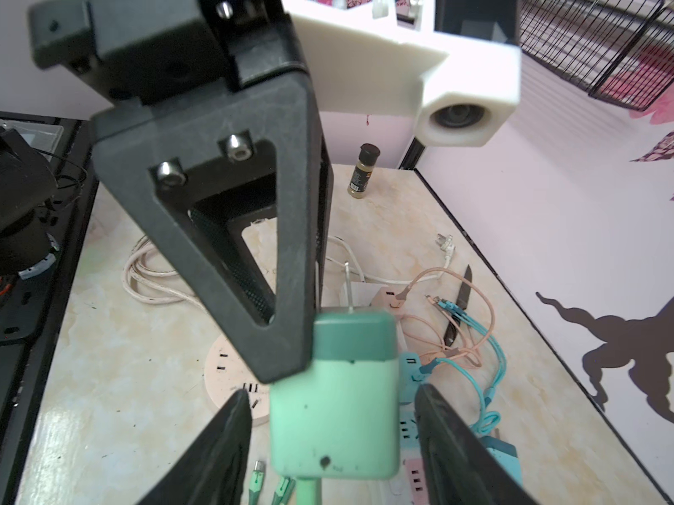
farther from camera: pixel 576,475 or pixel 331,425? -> pixel 576,475
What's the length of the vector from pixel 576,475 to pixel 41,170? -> approximately 713 mm
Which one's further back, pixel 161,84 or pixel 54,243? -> pixel 54,243
